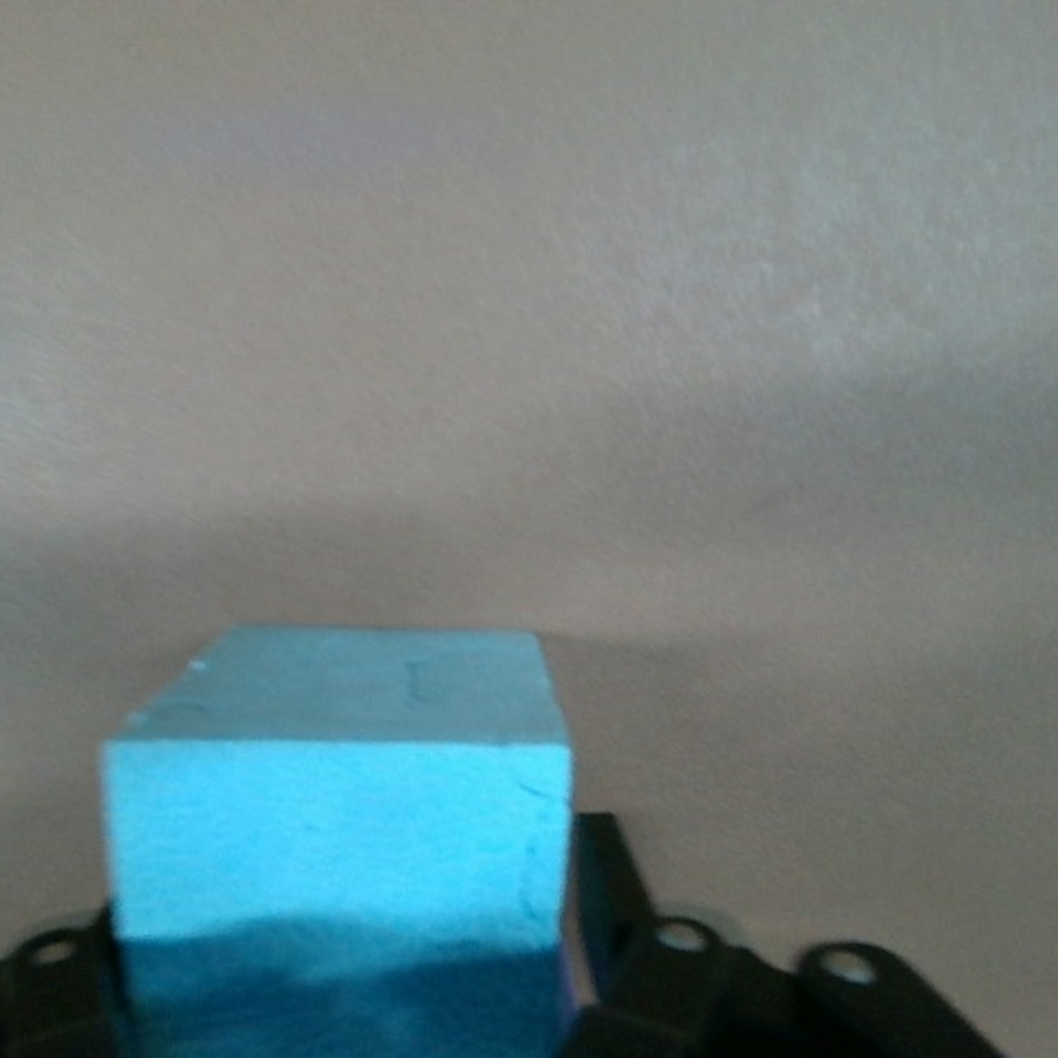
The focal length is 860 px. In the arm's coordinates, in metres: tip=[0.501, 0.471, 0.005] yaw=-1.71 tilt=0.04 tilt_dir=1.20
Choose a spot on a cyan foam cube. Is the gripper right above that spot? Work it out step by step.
Cyan foam cube: pixel (340, 814)
Where the gripper would land: (394, 842)
Gap right in the picture ≈ -0.001 m
Gap up in the picture ≈ 0.029 m
Picture right, in the arm's axes = (cos(yaw), sin(yaw)) = (cos(-1.71), sin(-1.71)) = (-0.139, -0.990)
Picture up, in the arm's axes = (-sin(yaw), cos(yaw)) = (0.990, -0.139)
Move = gap right × picture right + gap up × picture up = -0.001 × (-0.139, -0.990) + 0.029 × (0.990, -0.139) = (0.029, -0.003) m
New position = tip + move = (0.501, 0.471) + (0.029, -0.003) = (0.530, 0.468) m
Length of the move = √(0.029² + (-0.003)²) = 0.029 m
Lined up (within 0.02 m)? 0.029 ≥ 0.02, so no
